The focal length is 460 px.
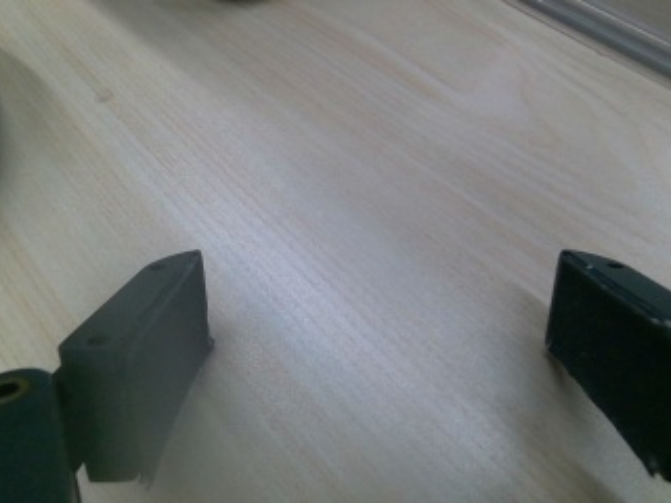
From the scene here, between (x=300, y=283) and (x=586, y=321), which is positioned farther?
(x=300, y=283)

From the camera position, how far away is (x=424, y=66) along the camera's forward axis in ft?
0.488

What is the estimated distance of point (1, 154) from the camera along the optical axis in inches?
5.25

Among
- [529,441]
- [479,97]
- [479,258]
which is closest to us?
[529,441]

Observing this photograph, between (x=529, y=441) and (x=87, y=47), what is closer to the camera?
(x=529, y=441)

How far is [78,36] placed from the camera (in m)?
0.159

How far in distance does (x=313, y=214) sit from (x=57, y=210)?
0.069 metres

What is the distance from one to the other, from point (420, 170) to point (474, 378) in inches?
2.31

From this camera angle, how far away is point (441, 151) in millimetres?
131

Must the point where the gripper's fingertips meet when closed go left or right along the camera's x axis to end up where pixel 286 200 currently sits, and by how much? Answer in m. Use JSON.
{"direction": "left", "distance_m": 0.022}

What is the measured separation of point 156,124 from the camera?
137 millimetres

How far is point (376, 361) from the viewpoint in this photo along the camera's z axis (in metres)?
0.102

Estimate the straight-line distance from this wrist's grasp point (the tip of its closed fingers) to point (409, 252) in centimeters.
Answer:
1.2

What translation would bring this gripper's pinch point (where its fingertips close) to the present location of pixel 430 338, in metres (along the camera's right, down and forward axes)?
(0.012, 0.013, -0.009)

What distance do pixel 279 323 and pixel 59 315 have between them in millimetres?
53

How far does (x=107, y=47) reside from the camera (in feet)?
0.510

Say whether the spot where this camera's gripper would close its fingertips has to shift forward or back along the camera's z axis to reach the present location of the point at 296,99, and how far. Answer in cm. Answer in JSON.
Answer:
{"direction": "forward", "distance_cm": 2.9}

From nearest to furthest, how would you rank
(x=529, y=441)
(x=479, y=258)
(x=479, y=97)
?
(x=529, y=441)
(x=479, y=258)
(x=479, y=97)

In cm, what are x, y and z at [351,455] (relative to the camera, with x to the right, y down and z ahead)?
(0.3, 4.2, 9.3)

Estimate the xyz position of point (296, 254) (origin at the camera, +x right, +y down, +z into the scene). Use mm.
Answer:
(-10, 1, 115)

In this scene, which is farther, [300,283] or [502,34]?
[502,34]

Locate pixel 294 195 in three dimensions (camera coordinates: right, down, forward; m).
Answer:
(-0.011, -0.015, 0.124)

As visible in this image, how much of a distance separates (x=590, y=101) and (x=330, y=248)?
0.096m

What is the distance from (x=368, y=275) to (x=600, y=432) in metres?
0.060

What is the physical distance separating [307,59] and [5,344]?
0.118m

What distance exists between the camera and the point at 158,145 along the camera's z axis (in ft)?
0.438

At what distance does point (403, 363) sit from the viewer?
10.1cm
